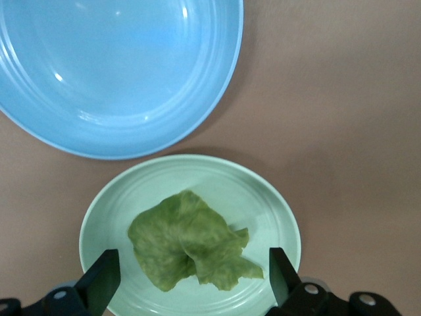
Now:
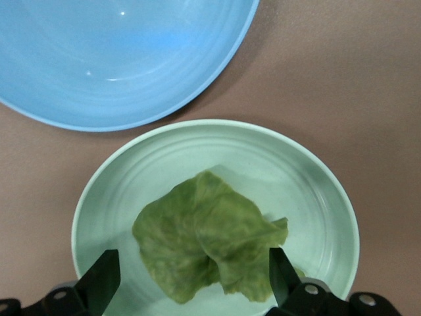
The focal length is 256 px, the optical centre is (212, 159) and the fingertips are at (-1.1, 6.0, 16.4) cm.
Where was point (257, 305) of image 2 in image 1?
[224, 293]
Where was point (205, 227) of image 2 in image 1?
[186, 234]
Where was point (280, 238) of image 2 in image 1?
[243, 243]
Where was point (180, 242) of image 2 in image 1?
[166, 244]
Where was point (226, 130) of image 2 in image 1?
[205, 161]
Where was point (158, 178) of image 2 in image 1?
[150, 193]
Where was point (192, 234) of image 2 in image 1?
[176, 238]
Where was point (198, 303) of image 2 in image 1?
[178, 290]
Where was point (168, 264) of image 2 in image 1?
[156, 260]
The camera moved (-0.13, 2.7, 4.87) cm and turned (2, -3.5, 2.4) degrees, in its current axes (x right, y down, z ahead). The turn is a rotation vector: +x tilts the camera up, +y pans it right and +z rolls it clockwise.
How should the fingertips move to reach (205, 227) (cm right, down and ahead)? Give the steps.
Same point in image 1: (186, 234)
Lens distortion: small, but there's too little parallax to triangulate reliably
Depth ~ 15.9 cm
Right of the camera = (x - centre x) * depth / focal length = (205 - 212) * 15.9 / 256 = -0.4 cm
Down from the camera = (y - centre y) * depth / focal length = (227 - 159) * 15.9 / 256 = 4.2 cm
From the fingertips = (right, down, depth) - fingertips = (-0.4, 4.2, 15.9) - (-1.1, 6.0, 16.4) = (0.7, -1.8, -0.5) cm
Between the fingers? maybe
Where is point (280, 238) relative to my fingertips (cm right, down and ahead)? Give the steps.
Same point in image 1: (243, 243)
Lens distortion: small
With the camera's turn undone = (243, 243) rotated by (-2, 3.5, -2.4) degrees = (263, 252)
Parallax in x = 263 - 280 = -17 px
Pixels from centre = 263 - 212 = 51 px
Depth = (focal length * move right - pixels from centre * move ahead) / parallax = (256 * (-0.13) - 51 * 4.87) / (-17) = (-33.28 - 248.37) / (-17) = -281.65 / (-17) = 16.6 cm
Right of the camera ~ 4.5 cm
Down from the camera ~ 5.2 cm
From the fingertips = (right, down, depth) - fingertips = (4.5, 5.2, 16.6) - (-1.1, 6.0, 16.4) = (5.6, -0.8, 0.2) cm
Between the fingers? no
